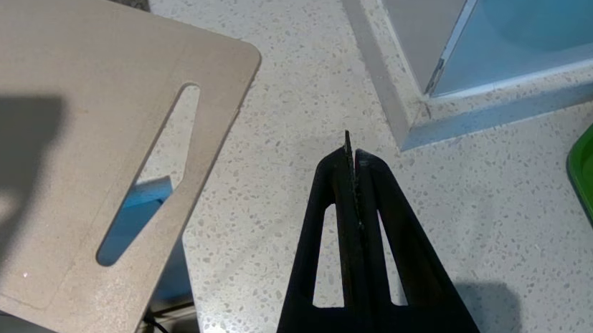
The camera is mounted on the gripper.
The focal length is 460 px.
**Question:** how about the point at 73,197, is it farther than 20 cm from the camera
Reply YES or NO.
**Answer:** YES

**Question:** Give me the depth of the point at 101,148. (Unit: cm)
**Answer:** ~34.7 cm

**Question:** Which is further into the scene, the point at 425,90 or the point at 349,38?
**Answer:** The point at 349,38

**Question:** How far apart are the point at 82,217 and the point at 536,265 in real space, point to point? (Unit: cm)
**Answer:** ~33.0 cm

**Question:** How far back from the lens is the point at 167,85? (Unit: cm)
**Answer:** ~37.0 cm

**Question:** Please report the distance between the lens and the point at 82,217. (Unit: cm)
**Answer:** ~32.7 cm

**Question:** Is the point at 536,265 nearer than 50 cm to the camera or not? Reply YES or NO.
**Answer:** YES

